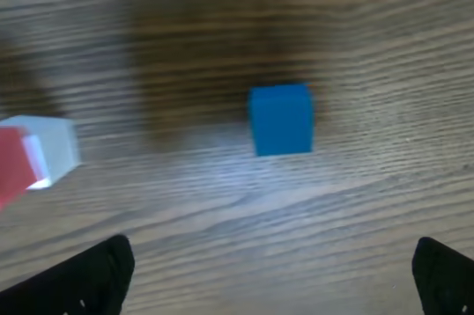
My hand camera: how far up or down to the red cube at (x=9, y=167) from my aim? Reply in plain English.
1.8 centimetres up relative to the gripper axis.
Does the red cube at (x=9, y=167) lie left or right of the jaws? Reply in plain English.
My answer: left.
